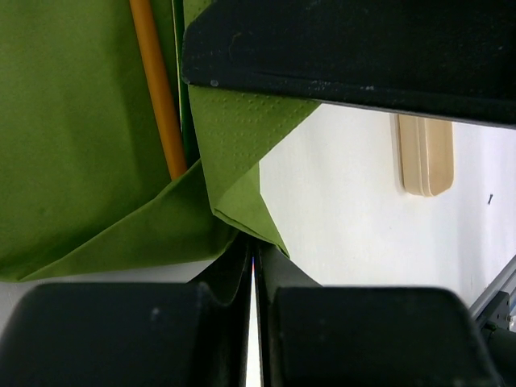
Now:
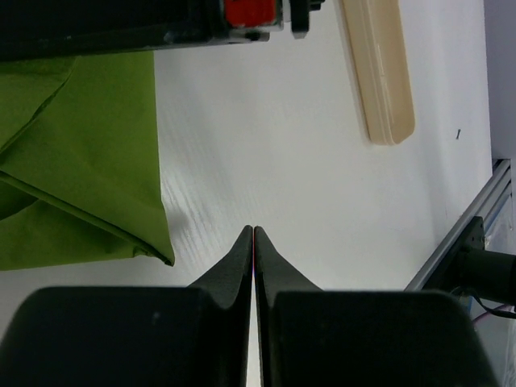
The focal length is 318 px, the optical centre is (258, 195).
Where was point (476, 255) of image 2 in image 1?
[502, 338]
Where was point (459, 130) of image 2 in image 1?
[491, 195]
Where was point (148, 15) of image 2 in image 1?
moved
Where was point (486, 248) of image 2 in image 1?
[510, 329]
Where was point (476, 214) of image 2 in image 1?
[502, 288]
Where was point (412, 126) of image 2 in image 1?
[450, 180]
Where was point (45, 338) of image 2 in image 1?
on the gripper
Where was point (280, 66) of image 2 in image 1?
hidden
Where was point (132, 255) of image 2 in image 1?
moved
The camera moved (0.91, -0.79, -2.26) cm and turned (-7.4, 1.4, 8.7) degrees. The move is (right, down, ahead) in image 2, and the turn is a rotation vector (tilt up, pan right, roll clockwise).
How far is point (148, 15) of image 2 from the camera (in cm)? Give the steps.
In image 1: it moved, so can't triangulate
Depth ≈ 6.7 cm
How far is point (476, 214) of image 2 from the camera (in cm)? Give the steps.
In image 1: (502, 288)
Lens distortion: small
With the camera's turn undone = (502, 288) rotated by (7.4, -1.4, -8.7) degrees = (493, 208)
Disparity in x = 493 − 476 = 17 px
Pixels from centre = 493 − 258 = 235 px
Depth = (focal length × move right − pixels from centre × move ahead) / disparity = (318 × 0.91 − 235 × (-2.26)) / 17 = (289.38 − (-531.1)) / 17 = 820.48 / 17 = 48.3 cm
